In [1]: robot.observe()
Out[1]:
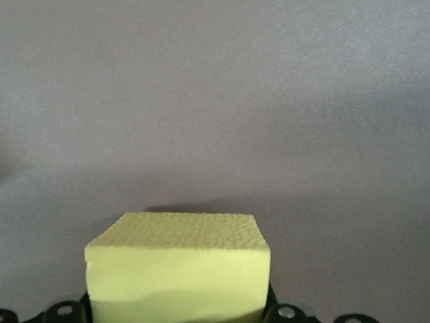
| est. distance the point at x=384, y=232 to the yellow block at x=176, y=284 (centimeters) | 12.2 |
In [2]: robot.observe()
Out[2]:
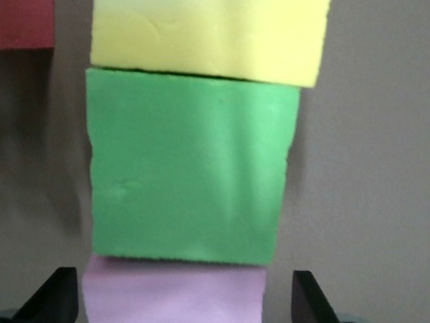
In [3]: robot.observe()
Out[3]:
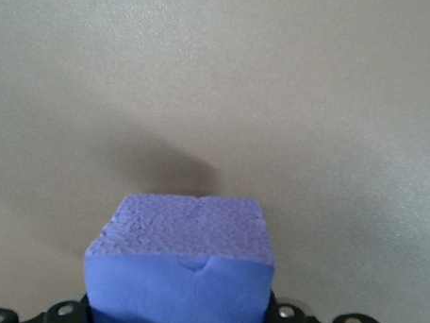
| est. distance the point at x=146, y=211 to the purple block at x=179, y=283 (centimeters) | 4.1 |
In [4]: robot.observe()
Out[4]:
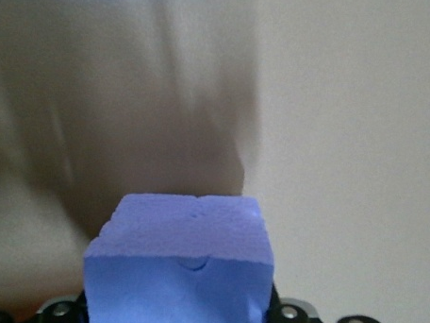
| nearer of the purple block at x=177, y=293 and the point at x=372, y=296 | purple block at x=177, y=293 |
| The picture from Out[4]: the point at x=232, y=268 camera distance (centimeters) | 11.2 |
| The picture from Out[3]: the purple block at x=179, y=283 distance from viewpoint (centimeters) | 11.5 |
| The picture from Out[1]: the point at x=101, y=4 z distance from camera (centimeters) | 17.2 |
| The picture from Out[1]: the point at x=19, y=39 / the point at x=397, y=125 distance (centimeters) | 19.0 |
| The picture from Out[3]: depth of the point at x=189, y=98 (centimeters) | 18.7 |
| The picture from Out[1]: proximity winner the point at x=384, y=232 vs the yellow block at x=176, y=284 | yellow block at x=176, y=284 |
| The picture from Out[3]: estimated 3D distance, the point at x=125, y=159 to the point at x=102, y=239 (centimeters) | 7.5 |
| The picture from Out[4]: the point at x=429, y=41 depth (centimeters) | 16.2 |
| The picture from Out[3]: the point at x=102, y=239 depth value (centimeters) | 12.3 |
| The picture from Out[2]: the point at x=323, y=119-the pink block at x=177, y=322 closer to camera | pink block at x=177, y=322 |
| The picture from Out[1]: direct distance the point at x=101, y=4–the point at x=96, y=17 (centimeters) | 0.7 |
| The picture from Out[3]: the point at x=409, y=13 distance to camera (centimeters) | 18.0 |
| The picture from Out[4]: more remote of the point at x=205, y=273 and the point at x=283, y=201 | point at x=283, y=201 |
